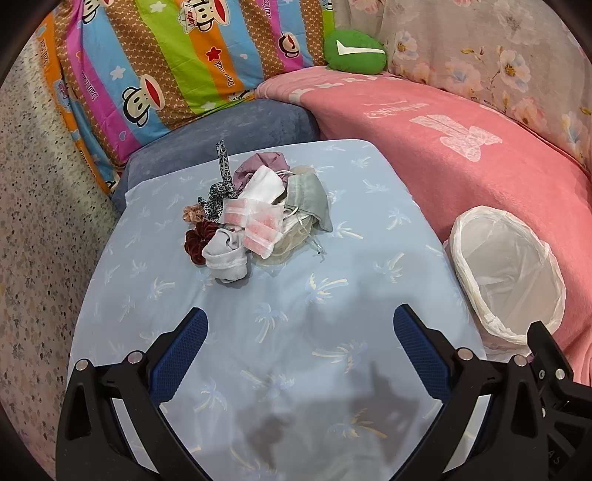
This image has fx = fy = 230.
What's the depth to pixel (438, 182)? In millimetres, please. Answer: roughly 425 millimetres
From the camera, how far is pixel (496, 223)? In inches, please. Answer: roughly 12.0 inches
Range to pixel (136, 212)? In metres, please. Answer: roughly 0.461 metres
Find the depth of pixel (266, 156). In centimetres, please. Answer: roughly 35.2 centimetres
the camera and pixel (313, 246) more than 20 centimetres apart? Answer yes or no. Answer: yes
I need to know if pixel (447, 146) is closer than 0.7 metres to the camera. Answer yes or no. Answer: yes
